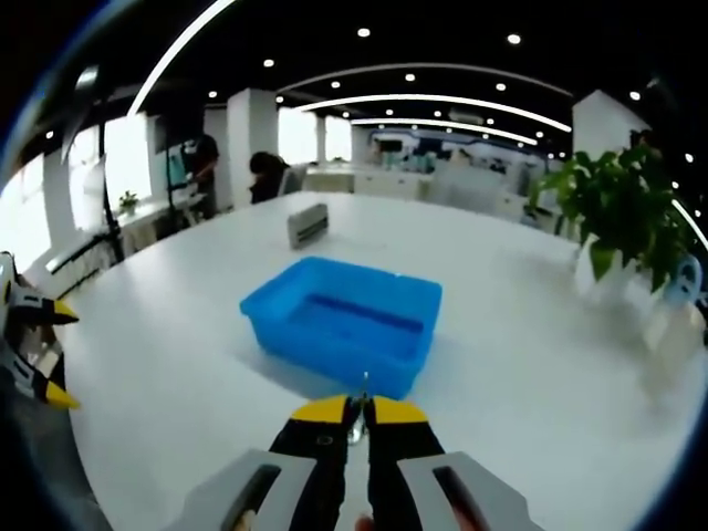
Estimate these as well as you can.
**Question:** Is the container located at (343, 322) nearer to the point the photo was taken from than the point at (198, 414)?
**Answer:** nope

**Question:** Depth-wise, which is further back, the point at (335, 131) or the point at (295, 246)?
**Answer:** the point at (335, 131)

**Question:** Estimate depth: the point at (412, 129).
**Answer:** 478.3 centimetres

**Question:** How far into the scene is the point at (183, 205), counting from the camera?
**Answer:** 163.7 centimetres

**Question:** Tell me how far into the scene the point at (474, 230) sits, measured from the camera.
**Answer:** 59.8 centimetres

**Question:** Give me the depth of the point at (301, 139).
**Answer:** 488.6 centimetres

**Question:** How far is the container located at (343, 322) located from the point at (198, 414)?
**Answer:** 18.1 centimetres

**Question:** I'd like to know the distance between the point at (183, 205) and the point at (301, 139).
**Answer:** 428.8 centimetres

